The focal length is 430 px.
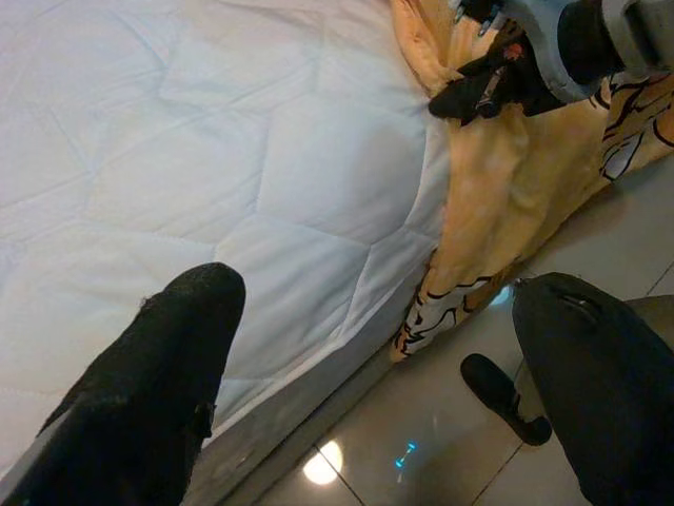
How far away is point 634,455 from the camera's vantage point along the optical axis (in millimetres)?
63

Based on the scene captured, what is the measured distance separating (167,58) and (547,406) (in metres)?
0.357

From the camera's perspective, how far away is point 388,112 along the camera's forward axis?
0.323 metres

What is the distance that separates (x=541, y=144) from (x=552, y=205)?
81mm

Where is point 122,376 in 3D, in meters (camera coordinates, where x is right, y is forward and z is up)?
(-0.031, 0.061, -0.017)

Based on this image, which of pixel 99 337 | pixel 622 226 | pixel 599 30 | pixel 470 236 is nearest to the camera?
pixel 599 30

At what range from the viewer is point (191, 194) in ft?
0.954

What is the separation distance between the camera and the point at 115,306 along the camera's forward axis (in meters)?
0.267

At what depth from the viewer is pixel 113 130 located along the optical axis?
1.020ft

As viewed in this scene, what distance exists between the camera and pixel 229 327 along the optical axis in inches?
3.55

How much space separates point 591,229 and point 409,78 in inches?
29.40

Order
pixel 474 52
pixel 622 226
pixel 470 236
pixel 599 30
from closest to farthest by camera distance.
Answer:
pixel 599 30 < pixel 474 52 < pixel 470 236 < pixel 622 226

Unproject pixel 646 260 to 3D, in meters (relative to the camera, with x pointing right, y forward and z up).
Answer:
(0.619, 0.874, -0.009)

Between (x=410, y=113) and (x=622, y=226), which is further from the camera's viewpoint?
(x=622, y=226)

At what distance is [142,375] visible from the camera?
61 millimetres

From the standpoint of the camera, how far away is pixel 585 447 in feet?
0.240

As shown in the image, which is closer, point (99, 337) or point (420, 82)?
point (99, 337)

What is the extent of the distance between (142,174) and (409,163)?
190mm

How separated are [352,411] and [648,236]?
0.703 metres

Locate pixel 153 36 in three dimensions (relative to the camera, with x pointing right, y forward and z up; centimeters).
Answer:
(-15.2, 34.6, 17.8)

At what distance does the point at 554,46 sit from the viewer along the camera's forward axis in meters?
0.239

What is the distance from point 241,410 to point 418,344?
10.80 inches
